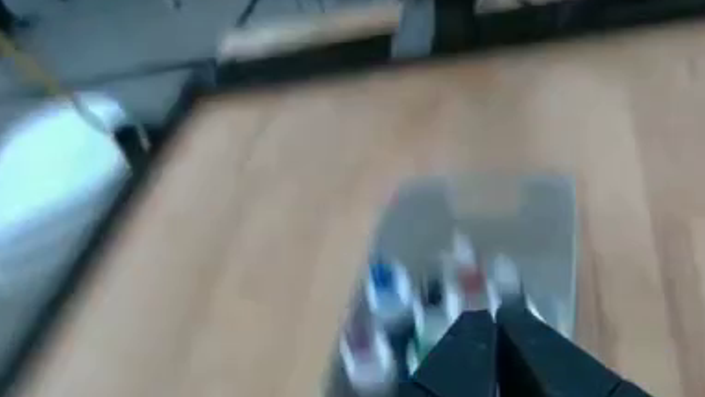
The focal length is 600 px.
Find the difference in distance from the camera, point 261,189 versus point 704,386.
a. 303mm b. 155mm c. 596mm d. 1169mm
a.

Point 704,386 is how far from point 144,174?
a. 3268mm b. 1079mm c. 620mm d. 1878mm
c.

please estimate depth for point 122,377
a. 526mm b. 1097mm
a.

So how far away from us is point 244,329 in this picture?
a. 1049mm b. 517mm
b.

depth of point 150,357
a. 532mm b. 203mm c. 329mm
a.

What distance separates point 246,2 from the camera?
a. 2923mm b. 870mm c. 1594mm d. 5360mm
a.

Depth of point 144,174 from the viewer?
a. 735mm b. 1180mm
a.

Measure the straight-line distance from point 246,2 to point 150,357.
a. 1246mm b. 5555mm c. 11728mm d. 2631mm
d.

